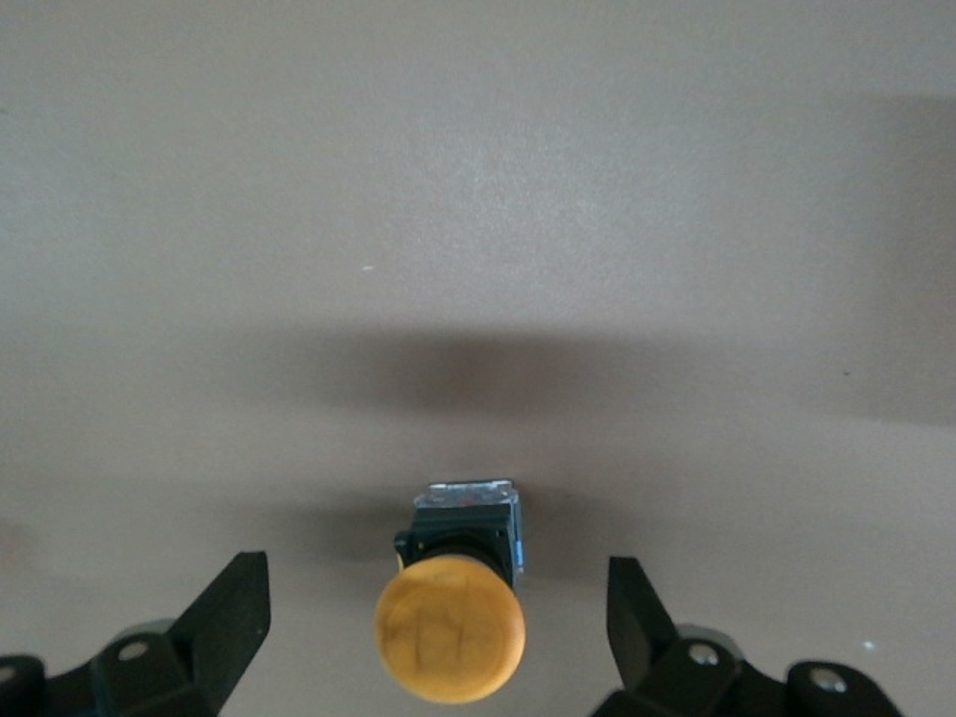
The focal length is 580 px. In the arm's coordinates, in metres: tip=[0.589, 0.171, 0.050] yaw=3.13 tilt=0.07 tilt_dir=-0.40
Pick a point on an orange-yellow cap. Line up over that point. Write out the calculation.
Orange-yellow cap: pixel (450, 629)
Spot straight below the gripper: (443, 571)
Gap right in the picture ≈ 0.004 m
Gap up in the picture ≈ -0.004 m
Picture right, in the arm's axes = (cos(yaw), sin(yaw)) = (cos(3.13), sin(3.13)) = (-1.000, 0.012)
Picture up, in the arm's axes = (-sin(yaw), cos(yaw)) = (-0.012, -1.000)
Move = gap right * picture right + gap up * picture up = 0.004 * (-1.000, 0.012) + (-0.004) * (-0.012, -1.000) = (-0.004, 0.004) m
Goal = tip + move = (0.589, 0.171) + (-0.004, 0.004) = (0.585, 0.175) m
Distance to move = sqrt((-0.004)^2 + 0.004^2) = 0.006 m
Lined up before moving (within 0.02 m)? 0.006 < 0.02, so yes
